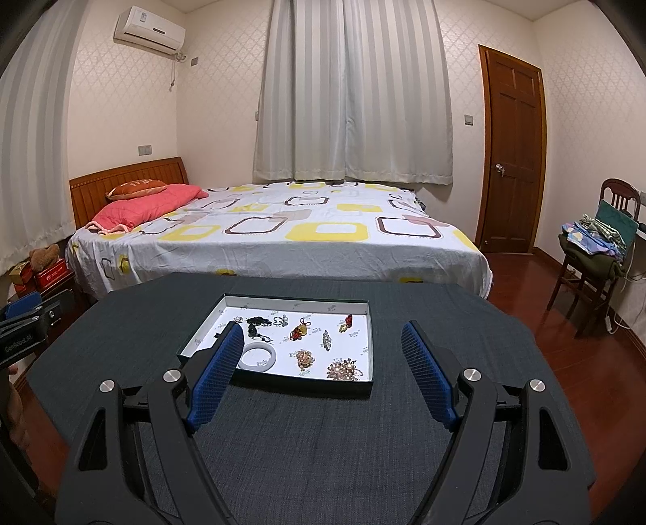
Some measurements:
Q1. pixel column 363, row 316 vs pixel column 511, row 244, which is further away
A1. pixel column 511, row 244

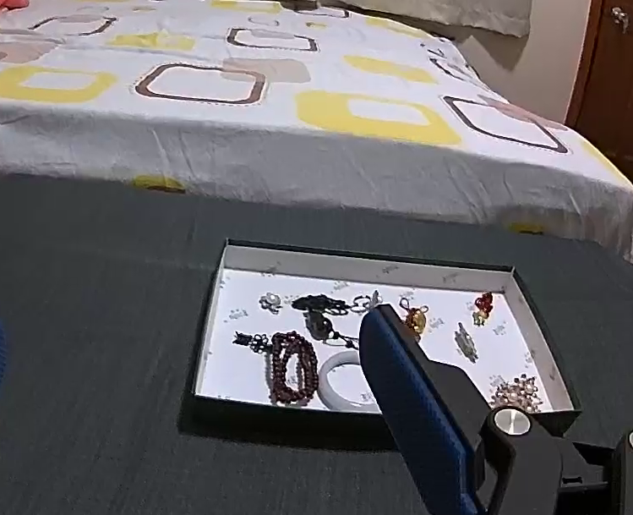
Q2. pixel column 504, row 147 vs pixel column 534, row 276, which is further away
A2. pixel column 504, row 147

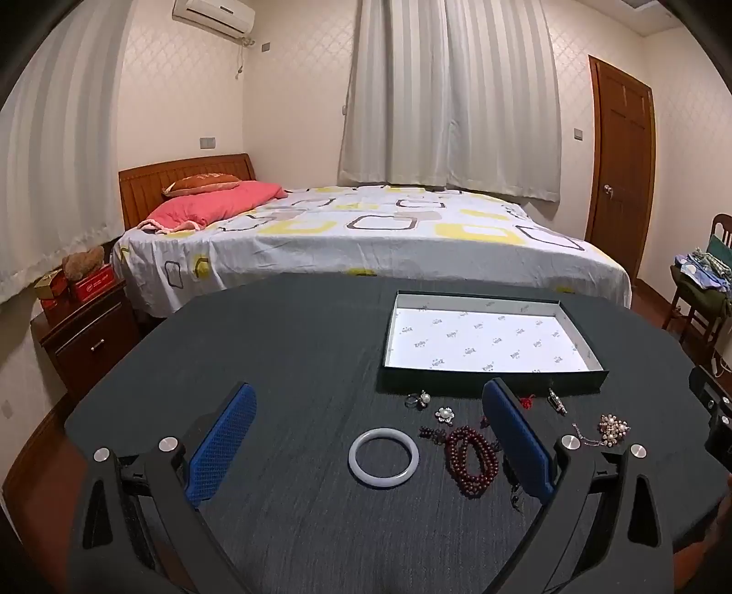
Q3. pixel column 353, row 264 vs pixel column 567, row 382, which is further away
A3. pixel column 353, row 264

